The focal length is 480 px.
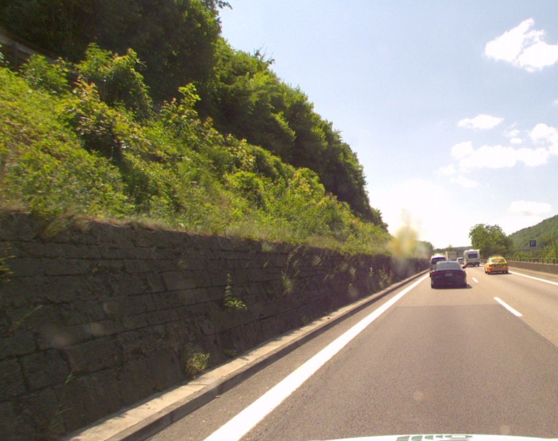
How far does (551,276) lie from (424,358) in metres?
25.9

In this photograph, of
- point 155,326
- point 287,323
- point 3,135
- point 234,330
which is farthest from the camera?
point 287,323

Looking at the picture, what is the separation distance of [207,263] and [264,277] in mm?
1962

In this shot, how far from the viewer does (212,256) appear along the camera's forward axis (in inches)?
323

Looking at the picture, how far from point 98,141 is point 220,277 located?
4.21 meters

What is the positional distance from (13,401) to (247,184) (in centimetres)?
1335

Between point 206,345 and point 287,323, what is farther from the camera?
point 287,323

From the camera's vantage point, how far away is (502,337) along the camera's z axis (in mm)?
8086

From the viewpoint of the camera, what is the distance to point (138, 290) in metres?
6.24

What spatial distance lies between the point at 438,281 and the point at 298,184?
9981 mm

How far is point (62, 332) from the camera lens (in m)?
4.94

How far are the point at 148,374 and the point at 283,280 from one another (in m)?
5.14

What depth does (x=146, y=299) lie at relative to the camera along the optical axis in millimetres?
6259

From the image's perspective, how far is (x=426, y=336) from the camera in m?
8.76

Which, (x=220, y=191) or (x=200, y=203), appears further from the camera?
(x=220, y=191)

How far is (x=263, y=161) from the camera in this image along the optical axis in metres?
25.4

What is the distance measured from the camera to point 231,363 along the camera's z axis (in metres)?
6.99

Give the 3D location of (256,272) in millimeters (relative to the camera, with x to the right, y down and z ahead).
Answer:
(-334, 988, 9605)

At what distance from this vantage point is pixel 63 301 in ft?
17.0

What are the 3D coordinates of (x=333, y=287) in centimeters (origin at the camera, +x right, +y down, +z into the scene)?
(169, 201, 1452)

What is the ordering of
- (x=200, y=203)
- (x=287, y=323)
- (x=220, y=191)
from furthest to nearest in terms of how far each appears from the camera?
(x=220, y=191) > (x=200, y=203) > (x=287, y=323)

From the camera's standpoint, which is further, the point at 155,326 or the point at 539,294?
the point at 539,294

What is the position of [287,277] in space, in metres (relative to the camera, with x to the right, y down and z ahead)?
(0.25, 1.23, 10.70)
